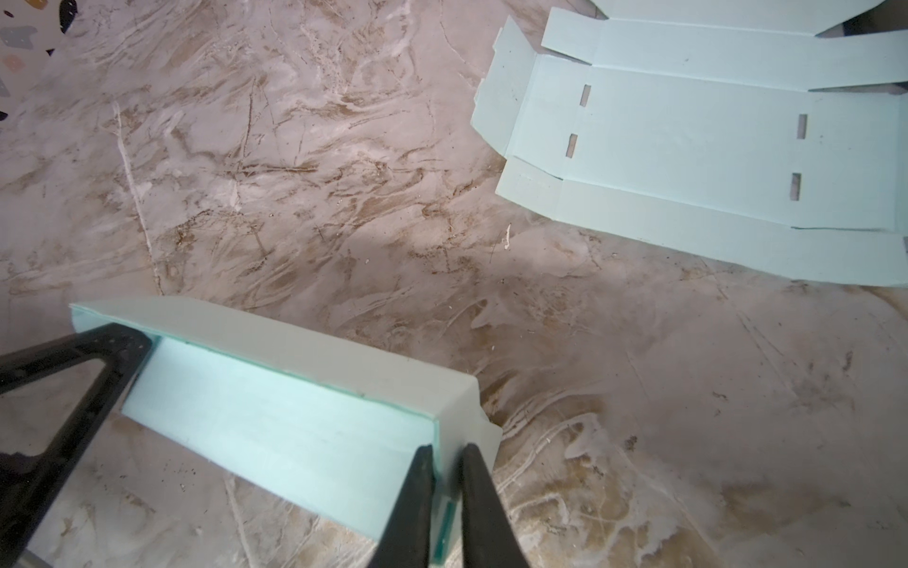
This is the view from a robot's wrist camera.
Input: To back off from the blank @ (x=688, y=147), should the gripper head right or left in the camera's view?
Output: left
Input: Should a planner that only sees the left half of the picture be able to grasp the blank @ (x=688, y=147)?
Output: no
